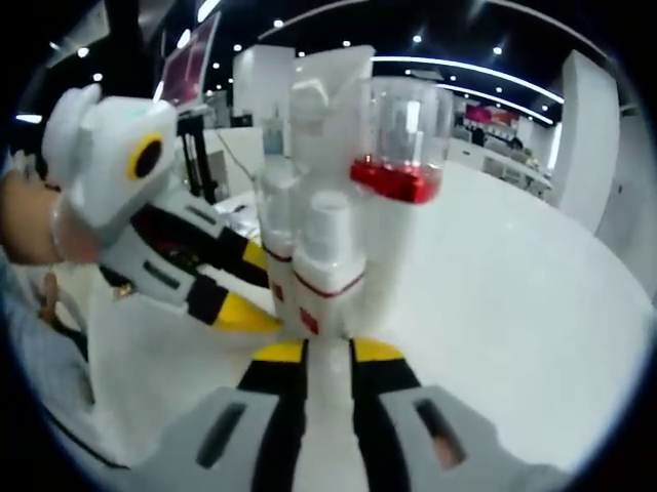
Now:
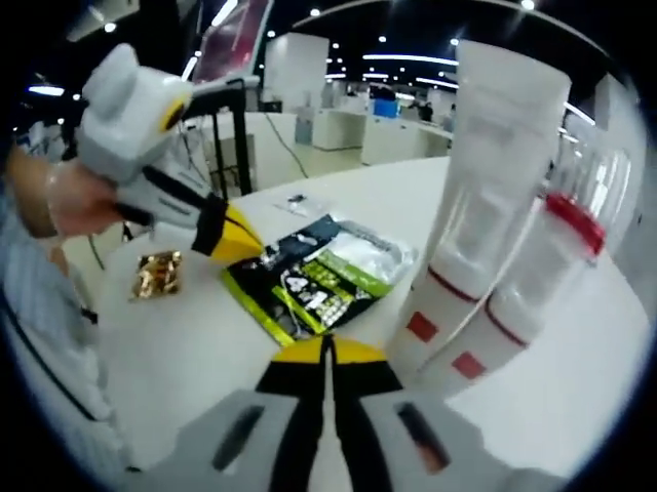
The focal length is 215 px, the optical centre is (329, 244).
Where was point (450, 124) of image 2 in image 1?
hidden
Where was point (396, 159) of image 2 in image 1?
hidden
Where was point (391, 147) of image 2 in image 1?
hidden
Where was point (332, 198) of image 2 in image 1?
hidden
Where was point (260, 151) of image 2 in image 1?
[228, 165]
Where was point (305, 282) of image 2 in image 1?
moved
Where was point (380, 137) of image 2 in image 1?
hidden
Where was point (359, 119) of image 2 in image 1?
hidden
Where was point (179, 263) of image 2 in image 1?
hidden
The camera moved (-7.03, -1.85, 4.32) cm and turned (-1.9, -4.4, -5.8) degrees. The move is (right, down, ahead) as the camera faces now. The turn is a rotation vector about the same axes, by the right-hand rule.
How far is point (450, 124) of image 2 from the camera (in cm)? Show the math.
Match in image 1: hidden, so can't triangulate
Depth ≈ 241.2 cm
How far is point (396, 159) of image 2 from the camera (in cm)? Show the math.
Match in image 1: hidden, so can't triangulate
Depth ≈ 235.7 cm
